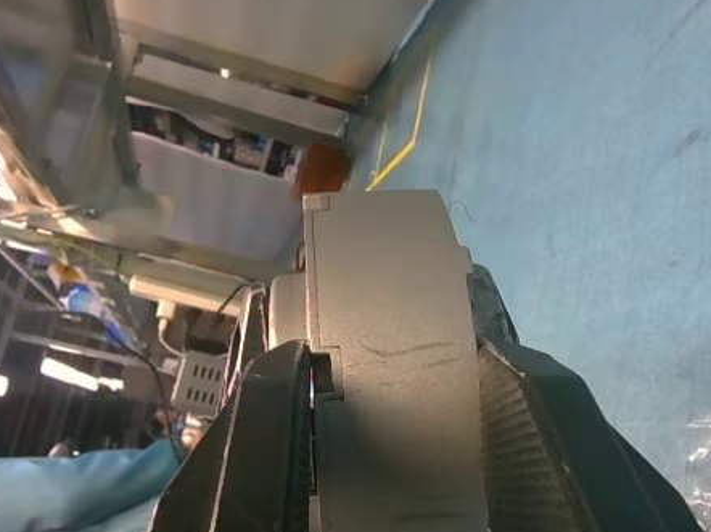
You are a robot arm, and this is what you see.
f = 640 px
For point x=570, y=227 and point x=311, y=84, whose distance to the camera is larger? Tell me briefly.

point x=311, y=84

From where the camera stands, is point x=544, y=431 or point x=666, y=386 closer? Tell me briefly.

Point x=544, y=431 is closer to the camera.

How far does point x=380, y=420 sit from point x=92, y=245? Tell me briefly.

925 mm

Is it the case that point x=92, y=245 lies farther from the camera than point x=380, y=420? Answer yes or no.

yes

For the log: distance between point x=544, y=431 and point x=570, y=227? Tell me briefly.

Roughly 269 mm in a straight line.

